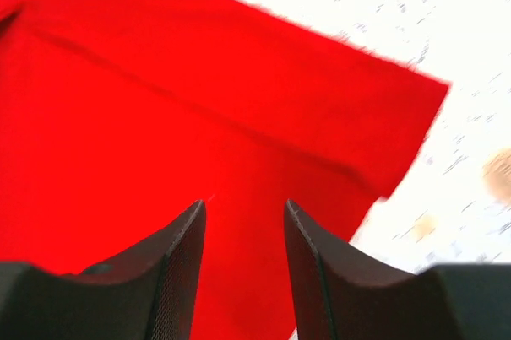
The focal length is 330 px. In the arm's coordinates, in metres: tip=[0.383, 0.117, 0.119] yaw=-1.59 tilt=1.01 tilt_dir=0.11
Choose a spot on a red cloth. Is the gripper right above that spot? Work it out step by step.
Red cloth: pixel (140, 94)
Where the gripper would land: (274, 206)
Error right in the image ≈ -0.113 m
Error up in the image ≈ 0.095 m
Image right, in the arm's axes = (cos(yaw), sin(yaw)) = (cos(-1.59), sin(-1.59)) = (-0.019, -1.000)
Image up, in the arm's axes = (-sin(yaw), cos(yaw)) = (1.000, -0.019)
Move = error right × image right + error up × image up = -0.113 × (-0.019, -1.000) + 0.095 × (1.000, -0.019) = (0.097, 0.111) m
New position = tip + move = (0.383, 0.117) + (0.097, 0.111) = (0.480, 0.228) m
Length of the move = √(0.097² + 0.111²) = 0.147 m
Lined up (within 0.02 m)? 0.147 ≥ 0.02, so no
